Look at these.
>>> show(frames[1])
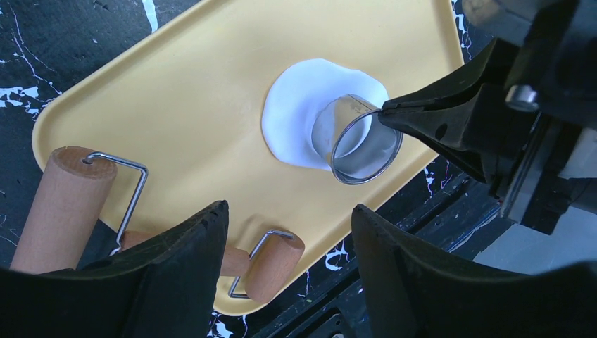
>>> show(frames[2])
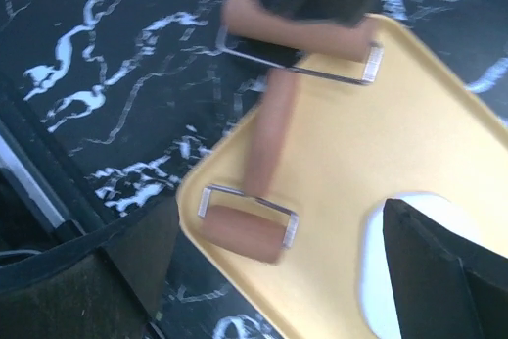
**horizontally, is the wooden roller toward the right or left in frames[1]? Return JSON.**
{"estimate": "left"}

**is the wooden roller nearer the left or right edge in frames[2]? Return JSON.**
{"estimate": "right"}

